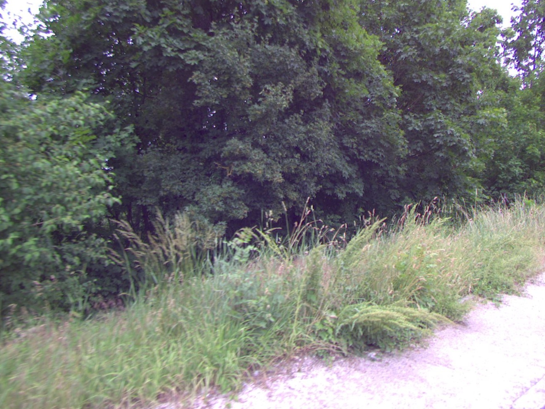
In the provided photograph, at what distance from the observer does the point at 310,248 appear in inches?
432

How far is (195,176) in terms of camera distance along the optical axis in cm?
792

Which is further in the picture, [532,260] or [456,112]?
[456,112]

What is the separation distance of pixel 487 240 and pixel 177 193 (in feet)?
17.3

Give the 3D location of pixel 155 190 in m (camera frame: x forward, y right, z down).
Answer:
(7.63, -2.19, -0.26)

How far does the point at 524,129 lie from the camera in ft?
61.1

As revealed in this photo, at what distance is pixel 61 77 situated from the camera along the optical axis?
7.17m

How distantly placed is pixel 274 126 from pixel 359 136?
4.27 m

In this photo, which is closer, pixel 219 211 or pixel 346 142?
pixel 219 211

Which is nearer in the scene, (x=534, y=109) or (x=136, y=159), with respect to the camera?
(x=136, y=159)

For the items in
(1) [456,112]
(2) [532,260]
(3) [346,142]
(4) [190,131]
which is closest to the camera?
(2) [532,260]

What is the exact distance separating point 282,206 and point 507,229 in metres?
4.14

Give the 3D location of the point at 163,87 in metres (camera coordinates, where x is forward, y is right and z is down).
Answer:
(6.77, -1.83, -1.89)

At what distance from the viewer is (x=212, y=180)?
8014 millimetres

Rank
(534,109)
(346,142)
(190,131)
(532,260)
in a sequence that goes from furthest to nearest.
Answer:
(534,109) → (346,142) → (190,131) → (532,260)

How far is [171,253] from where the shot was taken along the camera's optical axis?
28.7 ft

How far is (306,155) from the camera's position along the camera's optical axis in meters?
7.73

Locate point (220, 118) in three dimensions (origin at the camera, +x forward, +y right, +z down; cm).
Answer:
(753, -97, -155)

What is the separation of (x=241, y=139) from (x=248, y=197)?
1348 mm

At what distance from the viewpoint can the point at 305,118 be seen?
8.24 metres

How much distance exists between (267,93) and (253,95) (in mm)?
315

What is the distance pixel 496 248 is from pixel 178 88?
555 centimetres

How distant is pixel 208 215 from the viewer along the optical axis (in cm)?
725
